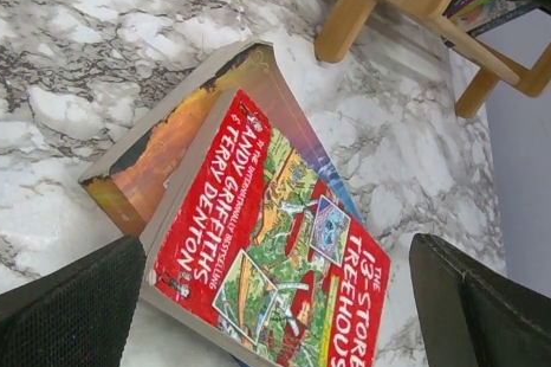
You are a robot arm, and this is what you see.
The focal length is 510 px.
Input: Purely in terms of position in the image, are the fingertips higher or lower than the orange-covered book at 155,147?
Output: Lower
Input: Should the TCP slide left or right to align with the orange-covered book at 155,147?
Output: Left
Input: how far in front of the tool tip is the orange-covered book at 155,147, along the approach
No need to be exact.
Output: About 11 cm
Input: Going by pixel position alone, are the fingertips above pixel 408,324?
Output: Yes
